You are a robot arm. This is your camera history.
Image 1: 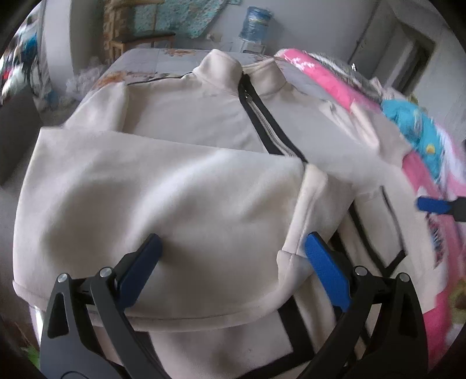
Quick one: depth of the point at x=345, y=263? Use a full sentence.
Seen from the camera, the point at x=345, y=263 lies at a depth of 7.6 centimetres.
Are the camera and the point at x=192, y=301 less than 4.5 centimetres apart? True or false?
false
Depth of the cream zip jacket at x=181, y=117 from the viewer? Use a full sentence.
The cream zip jacket at x=181, y=117 sits 19.5 centimetres from the camera.
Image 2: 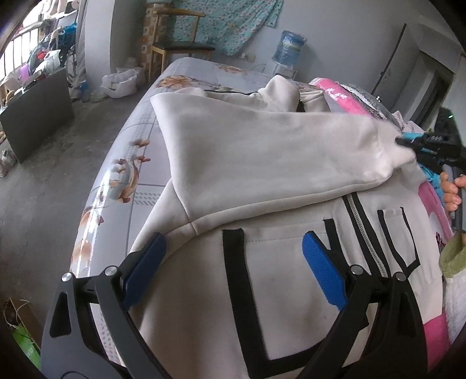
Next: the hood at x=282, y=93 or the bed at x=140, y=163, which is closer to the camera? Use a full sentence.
Between the hood at x=282, y=93 and the bed at x=140, y=163, the one more in the foreground is the bed.
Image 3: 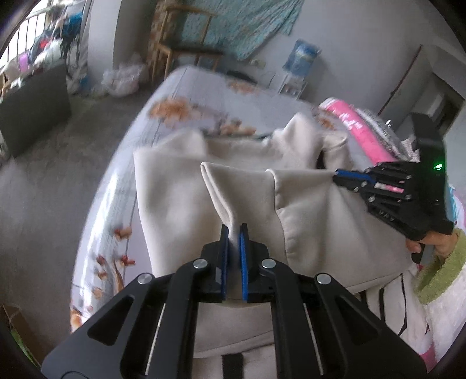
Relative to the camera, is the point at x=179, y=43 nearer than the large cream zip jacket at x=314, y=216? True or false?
false
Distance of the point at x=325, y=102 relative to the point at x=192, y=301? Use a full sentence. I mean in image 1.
The estimated distance from the point at x=325, y=102 to the point at x=192, y=301 is 43.8 centimetres.
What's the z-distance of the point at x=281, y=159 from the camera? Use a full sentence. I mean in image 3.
The distance from the camera to the point at x=281, y=159 is 25.6 centimetres.
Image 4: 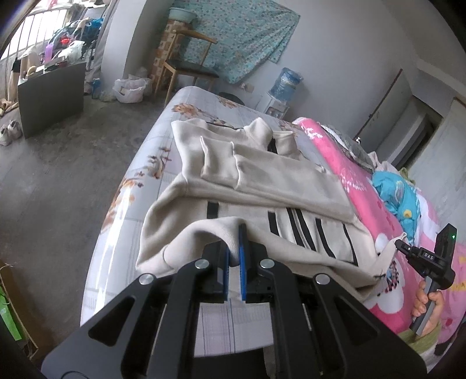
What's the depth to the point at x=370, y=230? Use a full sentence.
The camera is separated from the point at x=370, y=230 by 43.8 centimetres.
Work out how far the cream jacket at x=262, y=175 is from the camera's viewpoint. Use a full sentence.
In camera coordinates, the cream jacket at x=262, y=175 has a depth of 36.4 centimetres.
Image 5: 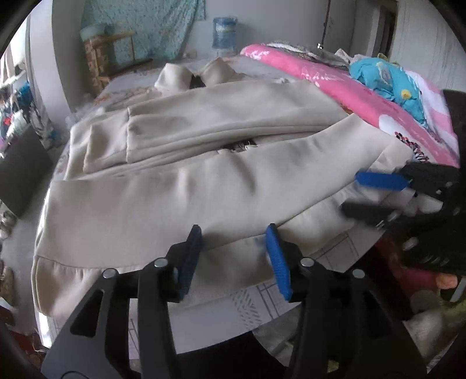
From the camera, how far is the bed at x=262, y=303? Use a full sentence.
The depth of the bed at x=262, y=303 is 10.8 centimetres.
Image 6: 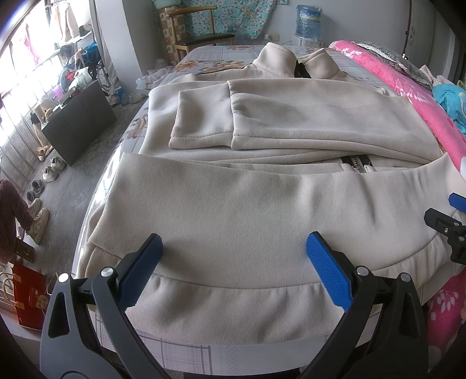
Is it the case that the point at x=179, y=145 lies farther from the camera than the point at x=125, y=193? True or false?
true
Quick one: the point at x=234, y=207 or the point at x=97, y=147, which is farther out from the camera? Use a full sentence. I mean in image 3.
Measured from the camera, the farther of the point at x=97, y=147 and the point at x=234, y=207 is the point at x=97, y=147.
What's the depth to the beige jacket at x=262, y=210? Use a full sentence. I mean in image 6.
The distance between the lens and the beige jacket at x=262, y=210 is 12.8 centimetres.
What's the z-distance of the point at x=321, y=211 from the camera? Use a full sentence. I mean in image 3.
Along the camera's viewing axis, the point at x=321, y=211 is 17.6 centimetres out.
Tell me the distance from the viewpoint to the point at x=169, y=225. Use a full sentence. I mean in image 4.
The camera depth at the point at x=169, y=225 is 20.4 centimetres.
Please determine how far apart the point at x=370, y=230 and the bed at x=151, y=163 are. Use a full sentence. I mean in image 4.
In the real scene, the point at x=370, y=230 and the bed at x=151, y=163 are separated by 62.2 centimetres, point to point.
